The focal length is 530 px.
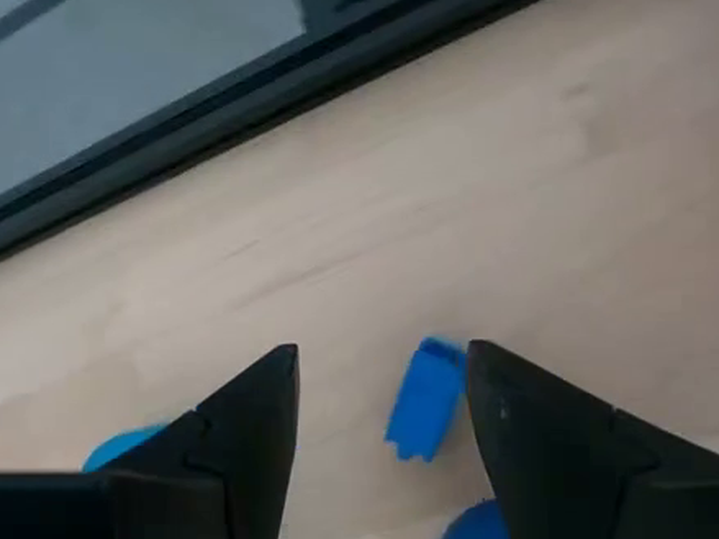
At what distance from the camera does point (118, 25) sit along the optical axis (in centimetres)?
119.4

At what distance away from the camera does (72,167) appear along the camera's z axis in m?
0.236

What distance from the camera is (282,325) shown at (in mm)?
212

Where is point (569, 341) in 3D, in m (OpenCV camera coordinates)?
(0.070, 0.024, 0.183)

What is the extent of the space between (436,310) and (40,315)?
18.9cm

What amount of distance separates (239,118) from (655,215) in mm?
158

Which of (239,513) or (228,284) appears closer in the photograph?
(239,513)

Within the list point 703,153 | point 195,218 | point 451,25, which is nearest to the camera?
point 703,153

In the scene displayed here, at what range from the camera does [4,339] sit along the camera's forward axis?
25.1 centimetres

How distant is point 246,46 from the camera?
1096 mm

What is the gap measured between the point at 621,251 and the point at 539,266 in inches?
1.04

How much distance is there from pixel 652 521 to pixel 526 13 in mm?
194

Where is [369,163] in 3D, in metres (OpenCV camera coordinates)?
(0.003, -0.042, 0.211)

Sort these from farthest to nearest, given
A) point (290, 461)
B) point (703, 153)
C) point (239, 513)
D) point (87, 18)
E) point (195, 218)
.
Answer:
point (87, 18), point (195, 218), point (703, 153), point (290, 461), point (239, 513)

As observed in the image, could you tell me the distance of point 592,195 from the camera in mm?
188

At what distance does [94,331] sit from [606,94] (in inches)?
9.13

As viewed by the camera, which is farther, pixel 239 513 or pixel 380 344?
pixel 380 344

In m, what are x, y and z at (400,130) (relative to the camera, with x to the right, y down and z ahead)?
(0.016, -0.055, 0.210)

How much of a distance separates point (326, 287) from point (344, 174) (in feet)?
0.151

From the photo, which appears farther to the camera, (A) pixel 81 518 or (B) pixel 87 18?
(B) pixel 87 18

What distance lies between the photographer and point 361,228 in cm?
20.9

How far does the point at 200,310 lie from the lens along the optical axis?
22.3 centimetres

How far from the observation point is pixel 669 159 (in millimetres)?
183
